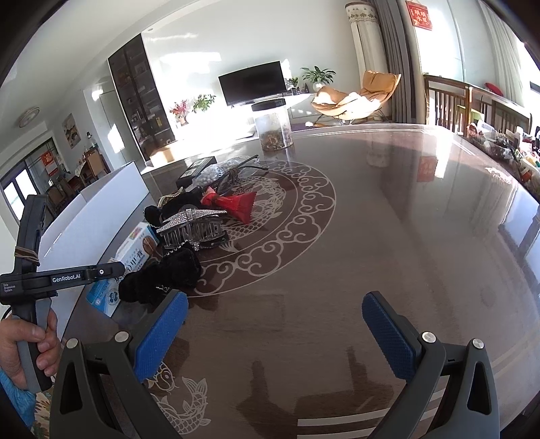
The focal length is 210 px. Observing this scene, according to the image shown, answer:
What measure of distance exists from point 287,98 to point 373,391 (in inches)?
113.94

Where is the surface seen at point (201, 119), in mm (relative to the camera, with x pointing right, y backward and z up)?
(-1087, -2652, 1690)

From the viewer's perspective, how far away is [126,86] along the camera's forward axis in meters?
2.140

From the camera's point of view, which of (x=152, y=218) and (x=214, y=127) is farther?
(x=214, y=127)

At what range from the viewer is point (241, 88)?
2.379 metres

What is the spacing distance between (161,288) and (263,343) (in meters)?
0.124

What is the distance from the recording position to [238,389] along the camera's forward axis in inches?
4.92

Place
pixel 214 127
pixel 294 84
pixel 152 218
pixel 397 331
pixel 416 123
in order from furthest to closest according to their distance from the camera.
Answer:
pixel 214 127, pixel 294 84, pixel 416 123, pixel 152 218, pixel 397 331

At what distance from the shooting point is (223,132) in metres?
2.746

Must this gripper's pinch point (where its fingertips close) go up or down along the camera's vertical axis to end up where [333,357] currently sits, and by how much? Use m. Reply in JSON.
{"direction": "down", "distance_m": 0.058}

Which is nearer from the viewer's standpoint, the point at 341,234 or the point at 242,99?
the point at 341,234

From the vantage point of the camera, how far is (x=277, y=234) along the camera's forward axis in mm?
248

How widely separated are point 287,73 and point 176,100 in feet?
5.673

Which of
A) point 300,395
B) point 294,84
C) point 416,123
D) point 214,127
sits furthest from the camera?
point 214,127

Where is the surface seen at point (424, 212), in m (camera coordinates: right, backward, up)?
(0.195, -0.218, 0.026)

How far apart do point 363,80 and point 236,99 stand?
5.702 ft

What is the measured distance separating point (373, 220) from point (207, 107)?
3.165 meters

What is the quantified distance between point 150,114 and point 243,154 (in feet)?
10.938

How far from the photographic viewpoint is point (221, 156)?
53.4cm

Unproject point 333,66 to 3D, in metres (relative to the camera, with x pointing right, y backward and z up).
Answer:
(0.806, -2.037, 2.219)

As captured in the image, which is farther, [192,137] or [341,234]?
[192,137]

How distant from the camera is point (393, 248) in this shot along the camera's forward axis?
193mm

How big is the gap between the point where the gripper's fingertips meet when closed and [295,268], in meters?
0.079

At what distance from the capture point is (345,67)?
6.598 feet

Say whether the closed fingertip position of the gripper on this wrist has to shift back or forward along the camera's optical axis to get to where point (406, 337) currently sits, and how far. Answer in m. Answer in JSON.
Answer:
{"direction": "back", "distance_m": 0.068}

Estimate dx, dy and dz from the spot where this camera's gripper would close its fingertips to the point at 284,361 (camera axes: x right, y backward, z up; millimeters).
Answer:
(7, -9, -63)

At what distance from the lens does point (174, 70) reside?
2.174 m
